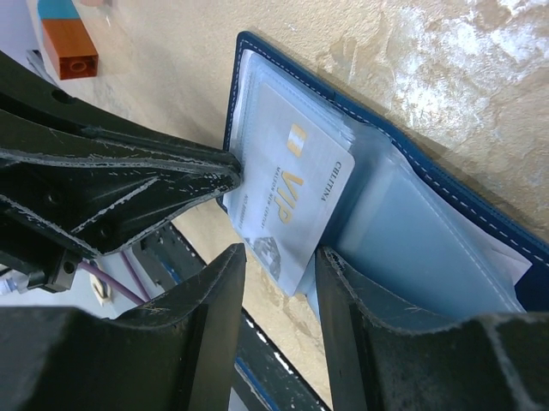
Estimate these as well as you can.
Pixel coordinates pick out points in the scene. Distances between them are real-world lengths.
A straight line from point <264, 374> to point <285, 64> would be 22.2 centimeters long.
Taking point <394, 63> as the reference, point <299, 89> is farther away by 2.0 centimeters.
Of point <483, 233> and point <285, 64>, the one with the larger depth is point <285, 64>.
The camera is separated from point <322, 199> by 12.8 centimeters.
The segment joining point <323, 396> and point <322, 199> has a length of 14.3 centimeters.
